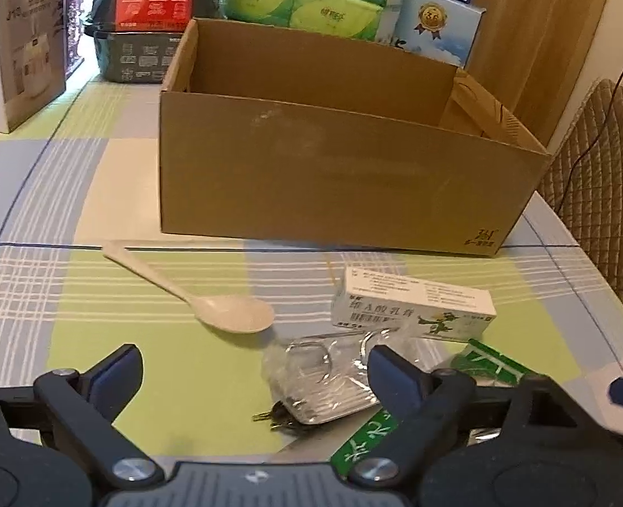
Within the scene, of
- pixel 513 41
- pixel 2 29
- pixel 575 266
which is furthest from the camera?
pixel 513 41

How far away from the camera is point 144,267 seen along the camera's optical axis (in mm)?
300

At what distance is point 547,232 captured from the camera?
0.479m

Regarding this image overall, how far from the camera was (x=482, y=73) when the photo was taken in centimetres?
82.5

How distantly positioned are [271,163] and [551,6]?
80.8 cm

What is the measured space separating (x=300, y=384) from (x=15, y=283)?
0.227m

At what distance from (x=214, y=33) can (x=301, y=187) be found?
226mm

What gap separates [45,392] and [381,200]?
0.945 feet

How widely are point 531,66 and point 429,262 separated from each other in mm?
683

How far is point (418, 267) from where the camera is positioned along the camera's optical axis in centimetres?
37.1

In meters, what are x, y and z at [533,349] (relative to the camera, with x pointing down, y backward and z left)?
(0.087, -0.335, -0.206)

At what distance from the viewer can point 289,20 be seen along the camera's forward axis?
1.726 ft

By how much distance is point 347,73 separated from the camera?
17.93 inches

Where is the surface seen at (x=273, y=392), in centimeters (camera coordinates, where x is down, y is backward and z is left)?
(8.7, -24.9, 2.2)

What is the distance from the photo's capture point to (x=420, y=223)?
0.354 m

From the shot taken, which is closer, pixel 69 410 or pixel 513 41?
pixel 69 410

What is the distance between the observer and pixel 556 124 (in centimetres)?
88.6

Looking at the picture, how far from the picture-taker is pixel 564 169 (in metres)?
0.883

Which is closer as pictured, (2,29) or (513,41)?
(2,29)

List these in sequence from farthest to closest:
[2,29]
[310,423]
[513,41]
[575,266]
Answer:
[513,41] → [575,266] → [2,29] → [310,423]

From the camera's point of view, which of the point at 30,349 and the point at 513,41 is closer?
the point at 30,349

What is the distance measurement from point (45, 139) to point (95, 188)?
0.392 feet

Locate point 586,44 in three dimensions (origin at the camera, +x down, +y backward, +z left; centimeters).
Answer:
(-48.5, -73.3, -67.8)
